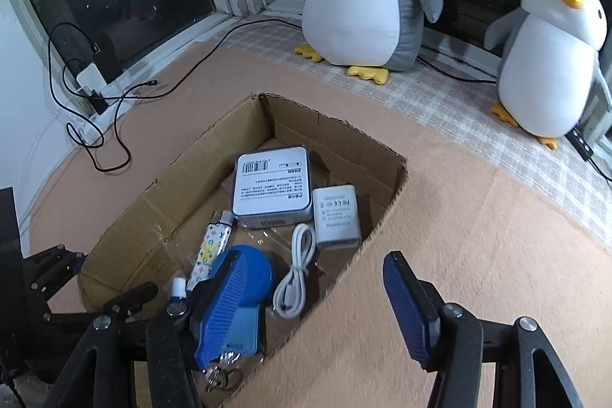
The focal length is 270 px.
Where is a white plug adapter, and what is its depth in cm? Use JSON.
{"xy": [338, 230], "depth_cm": 20.2}
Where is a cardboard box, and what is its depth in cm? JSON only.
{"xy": [152, 242], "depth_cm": 23.3}
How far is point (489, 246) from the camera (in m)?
0.204
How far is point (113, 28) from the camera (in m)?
0.365
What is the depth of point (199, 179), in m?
0.248
